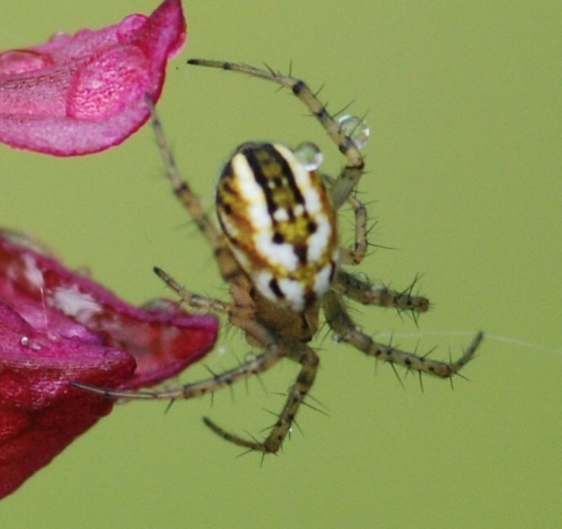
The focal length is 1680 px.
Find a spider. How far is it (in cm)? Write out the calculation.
Pixel: (286, 261)
Endpoints: (253, 67), (281, 444)
Size in pixels = √((281 − 253)² + (444 − 67)²) = 378 px
Real size ≈ 1.1 cm
Distance from the camera = focal length × real size ÷ size in pixels = 1680 × 1.1 ÷ 378 = 4.9 cm
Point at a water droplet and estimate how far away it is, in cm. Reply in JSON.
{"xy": [354, 130], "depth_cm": 5.3}
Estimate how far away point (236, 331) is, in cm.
5.3
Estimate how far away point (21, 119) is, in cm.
3.9
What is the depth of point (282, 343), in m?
0.055
